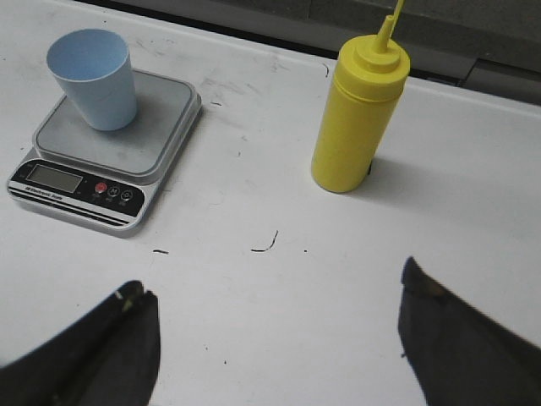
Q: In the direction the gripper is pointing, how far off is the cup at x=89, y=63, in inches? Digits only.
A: 13.6
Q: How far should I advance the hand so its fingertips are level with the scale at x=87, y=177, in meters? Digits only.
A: 0.317
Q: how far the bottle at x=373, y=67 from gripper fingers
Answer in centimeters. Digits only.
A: 26.3
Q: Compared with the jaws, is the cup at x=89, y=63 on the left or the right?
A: left
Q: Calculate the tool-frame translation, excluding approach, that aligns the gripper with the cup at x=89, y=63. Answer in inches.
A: left 7.4, up 1.7
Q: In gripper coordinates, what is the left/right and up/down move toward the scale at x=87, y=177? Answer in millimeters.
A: left 195, down 67
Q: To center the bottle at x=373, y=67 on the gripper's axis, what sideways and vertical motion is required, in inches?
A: right 3.1, up 1.9
